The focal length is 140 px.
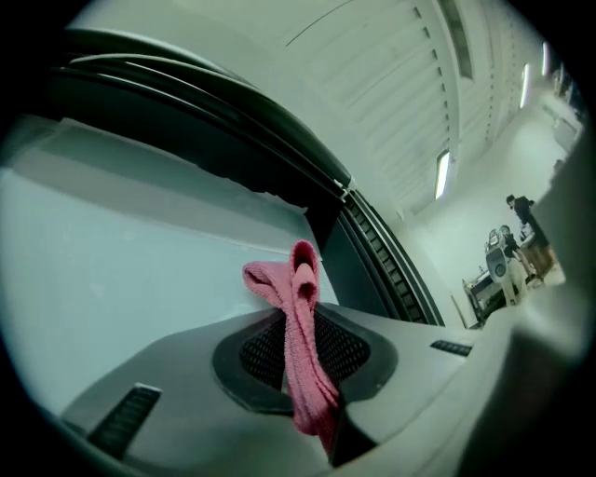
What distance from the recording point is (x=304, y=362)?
0.077 meters

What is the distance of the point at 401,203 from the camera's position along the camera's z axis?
2.340m

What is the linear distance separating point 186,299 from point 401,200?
307.8cm

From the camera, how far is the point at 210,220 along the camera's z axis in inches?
4.72

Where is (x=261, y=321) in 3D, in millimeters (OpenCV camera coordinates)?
(-24, 53, 77)

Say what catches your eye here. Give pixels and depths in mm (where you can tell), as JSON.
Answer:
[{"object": "glass", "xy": [121, 270]}, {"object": "cloth", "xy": [303, 354], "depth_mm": 80}]

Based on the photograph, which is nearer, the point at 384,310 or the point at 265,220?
the point at 384,310

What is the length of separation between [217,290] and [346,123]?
1.484m

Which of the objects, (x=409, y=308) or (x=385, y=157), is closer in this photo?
(x=409, y=308)

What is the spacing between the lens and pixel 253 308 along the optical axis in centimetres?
10.1

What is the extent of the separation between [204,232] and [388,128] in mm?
1912

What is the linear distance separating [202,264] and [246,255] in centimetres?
4.1

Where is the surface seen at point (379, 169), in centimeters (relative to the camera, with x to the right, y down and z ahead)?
(103.2, -85.9, 157.4)

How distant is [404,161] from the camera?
1.584 metres

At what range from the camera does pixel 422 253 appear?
2.227 metres

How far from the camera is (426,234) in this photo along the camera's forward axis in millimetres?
2348

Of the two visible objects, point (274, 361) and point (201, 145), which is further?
point (201, 145)

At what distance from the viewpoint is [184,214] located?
0.103m
